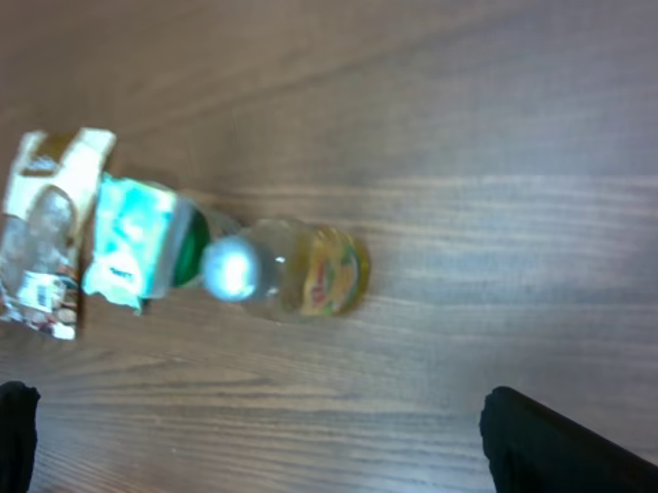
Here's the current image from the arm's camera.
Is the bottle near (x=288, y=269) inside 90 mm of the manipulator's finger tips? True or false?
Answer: False.
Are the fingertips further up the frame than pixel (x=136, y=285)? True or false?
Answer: False.
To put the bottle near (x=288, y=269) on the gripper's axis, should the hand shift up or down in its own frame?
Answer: Down.
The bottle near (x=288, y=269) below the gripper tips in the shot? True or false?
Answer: False.
